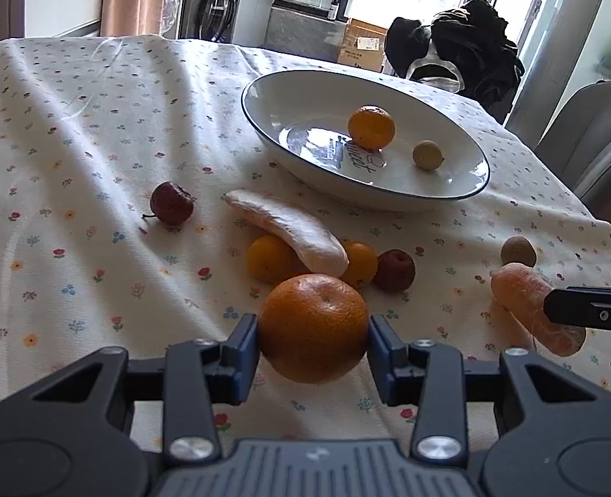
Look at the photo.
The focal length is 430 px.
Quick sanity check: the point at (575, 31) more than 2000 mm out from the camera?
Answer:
no
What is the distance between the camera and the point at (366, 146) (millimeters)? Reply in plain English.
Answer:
From where the picture was taken, the point at (366, 146) is about 352 mm away.
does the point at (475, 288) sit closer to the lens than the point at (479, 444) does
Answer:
no
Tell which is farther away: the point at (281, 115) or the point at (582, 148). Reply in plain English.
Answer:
Between the point at (281, 115) and the point at (582, 148), the greater distance from the camera belongs to the point at (582, 148).
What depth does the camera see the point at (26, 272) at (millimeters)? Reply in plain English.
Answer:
In this image, the depth of the point at (26, 272) is roughly 188 mm.
